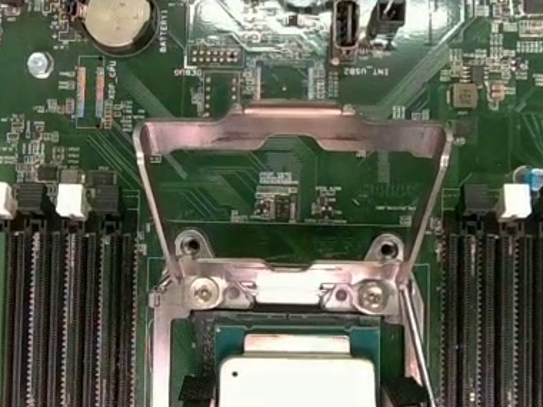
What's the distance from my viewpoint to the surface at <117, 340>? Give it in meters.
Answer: 0.162 m
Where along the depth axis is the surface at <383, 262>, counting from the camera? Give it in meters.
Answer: 0.160 m
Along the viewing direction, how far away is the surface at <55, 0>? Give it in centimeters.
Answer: 16.5 cm
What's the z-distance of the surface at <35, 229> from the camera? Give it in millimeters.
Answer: 156 mm
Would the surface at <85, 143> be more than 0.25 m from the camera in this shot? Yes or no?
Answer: no
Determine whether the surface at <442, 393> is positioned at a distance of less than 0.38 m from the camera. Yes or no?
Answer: yes
